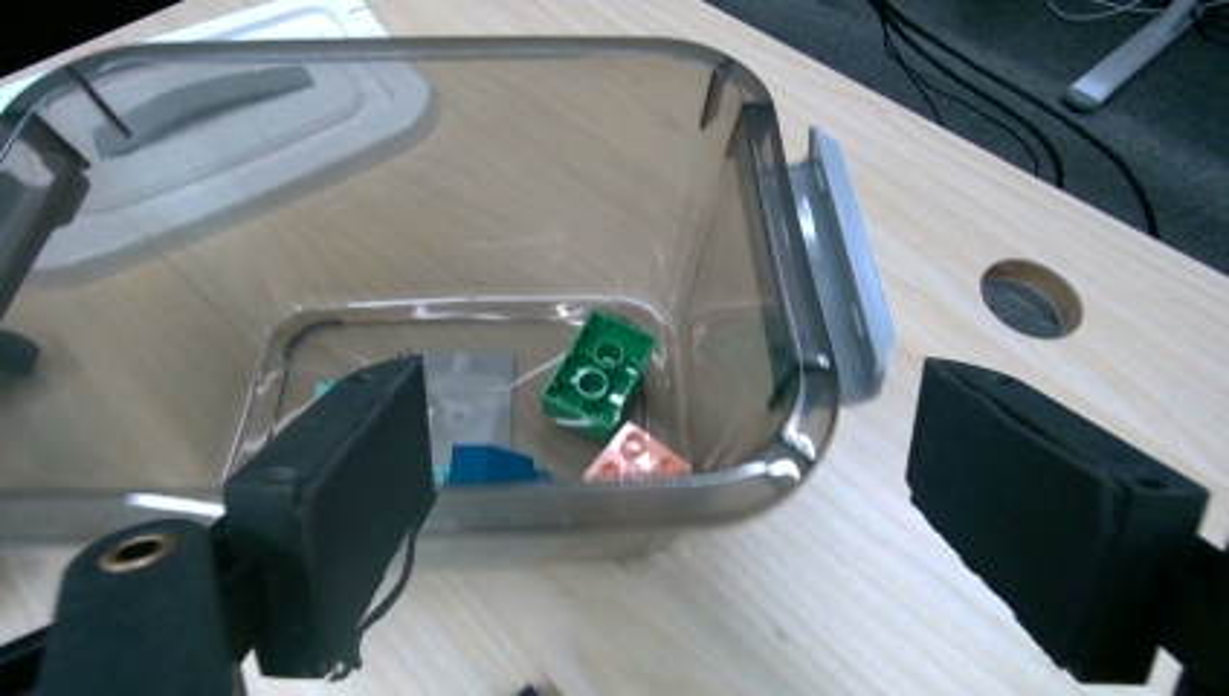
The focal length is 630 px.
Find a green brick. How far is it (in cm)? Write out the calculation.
Location: (604, 375)
Edge pixels: (570, 428), (625, 319)
Apparent span = sqrt((625 - 570)^2 + (428 - 319)^2) = 122 px
True span ≈ 5.3 cm
Depth = focal length * true span / apparent span = 630 * 5.3 / 122 = 27.4 cm
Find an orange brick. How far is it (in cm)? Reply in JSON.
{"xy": [639, 459], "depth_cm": 24.6}
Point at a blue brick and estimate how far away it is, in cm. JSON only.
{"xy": [494, 465], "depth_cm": 23.7}
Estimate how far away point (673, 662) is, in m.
0.23
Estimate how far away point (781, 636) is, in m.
0.24
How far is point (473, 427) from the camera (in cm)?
27.7
